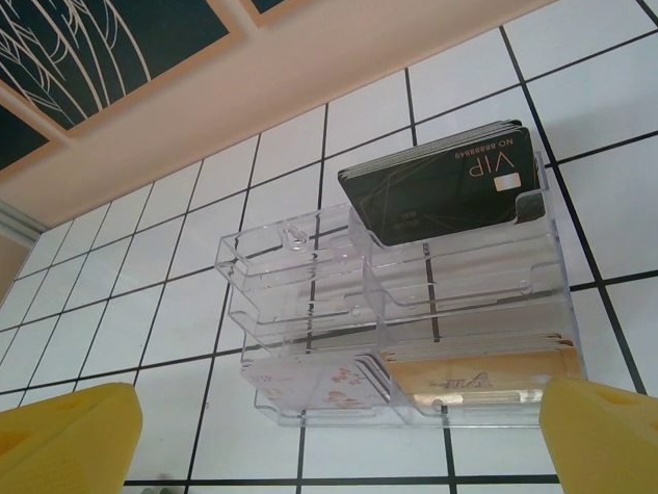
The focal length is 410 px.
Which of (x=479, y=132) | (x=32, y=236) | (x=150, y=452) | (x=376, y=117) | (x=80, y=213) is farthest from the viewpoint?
(x=32, y=236)

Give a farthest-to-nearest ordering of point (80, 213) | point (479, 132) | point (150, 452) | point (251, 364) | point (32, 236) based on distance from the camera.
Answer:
1. point (32, 236)
2. point (80, 213)
3. point (150, 452)
4. point (251, 364)
5. point (479, 132)

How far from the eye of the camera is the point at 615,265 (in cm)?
23.8

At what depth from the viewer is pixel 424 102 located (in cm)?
40.4

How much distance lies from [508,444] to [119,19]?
541 millimetres

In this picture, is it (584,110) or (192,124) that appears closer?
(584,110)

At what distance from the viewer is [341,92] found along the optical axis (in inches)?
19.22

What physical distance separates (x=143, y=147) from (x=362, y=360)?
51.4cm

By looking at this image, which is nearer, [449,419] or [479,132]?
[479,132]

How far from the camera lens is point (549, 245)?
0.265 m

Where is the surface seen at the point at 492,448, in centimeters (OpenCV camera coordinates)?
(8.9, 10.9, 22.0)

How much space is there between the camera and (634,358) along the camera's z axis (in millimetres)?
210

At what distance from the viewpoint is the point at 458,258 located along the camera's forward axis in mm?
293

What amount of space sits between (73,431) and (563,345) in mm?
186

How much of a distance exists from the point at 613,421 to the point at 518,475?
0.560 feet

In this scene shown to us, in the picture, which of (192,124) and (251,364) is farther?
(192,124)

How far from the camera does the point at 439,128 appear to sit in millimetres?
373

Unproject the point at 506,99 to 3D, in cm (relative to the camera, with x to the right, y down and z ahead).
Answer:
(15.3, -12.7, 35.2)

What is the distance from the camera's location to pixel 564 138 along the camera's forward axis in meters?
0.302

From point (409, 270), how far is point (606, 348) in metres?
0.132

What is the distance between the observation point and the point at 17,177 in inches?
26.47

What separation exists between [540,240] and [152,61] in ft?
1.543

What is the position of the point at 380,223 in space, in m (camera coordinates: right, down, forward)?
(0.029, -0.013, 0.227)
